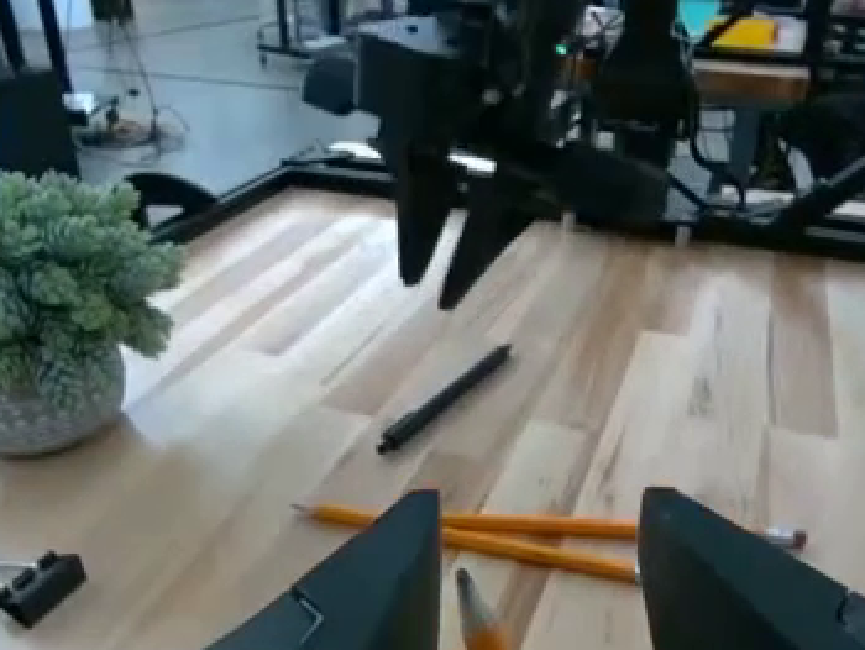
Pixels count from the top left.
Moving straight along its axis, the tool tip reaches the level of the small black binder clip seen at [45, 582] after 196 millimeters.
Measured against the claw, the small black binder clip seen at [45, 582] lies left.
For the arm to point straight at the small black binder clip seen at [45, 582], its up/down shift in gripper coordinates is 138 millimeters down.
